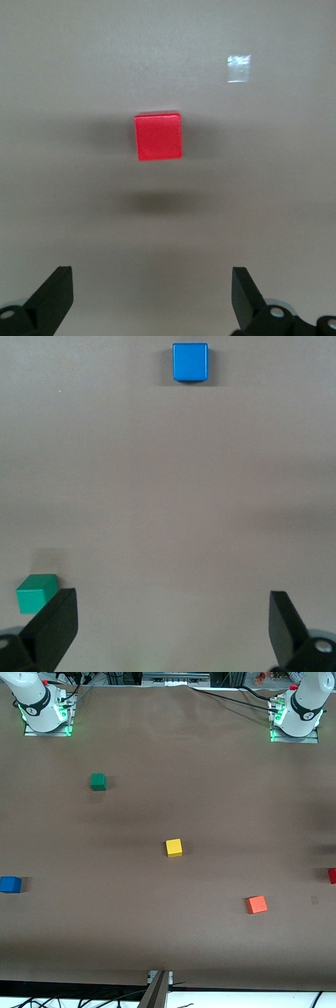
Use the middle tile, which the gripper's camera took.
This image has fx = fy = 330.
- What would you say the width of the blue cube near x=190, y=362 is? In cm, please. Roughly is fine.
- 5 cm
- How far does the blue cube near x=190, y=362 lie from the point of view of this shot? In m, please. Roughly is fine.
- 0.46 m
